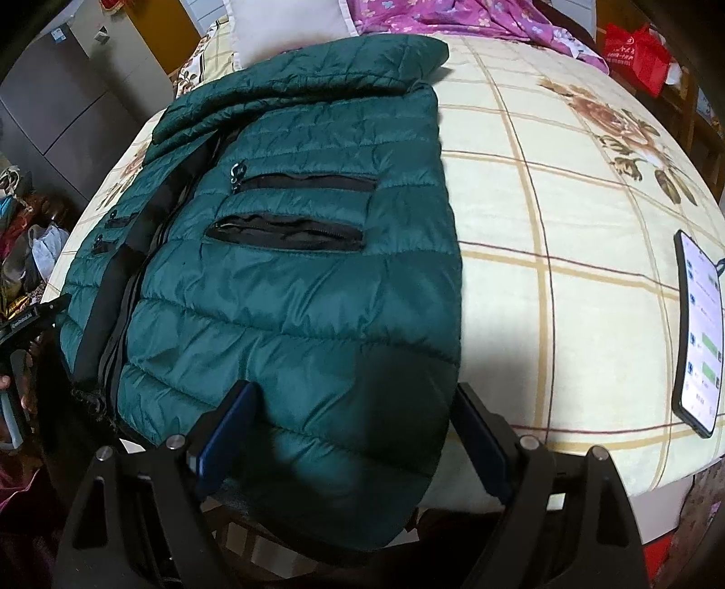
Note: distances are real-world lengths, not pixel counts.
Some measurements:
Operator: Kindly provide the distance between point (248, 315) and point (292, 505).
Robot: Approx. 8.7 cm.
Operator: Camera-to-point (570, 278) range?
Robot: Approx. 12.3 cm.
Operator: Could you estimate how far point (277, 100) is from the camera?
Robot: Approx. 23.6 cm.
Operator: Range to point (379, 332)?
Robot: Approx. 10.7 cm.
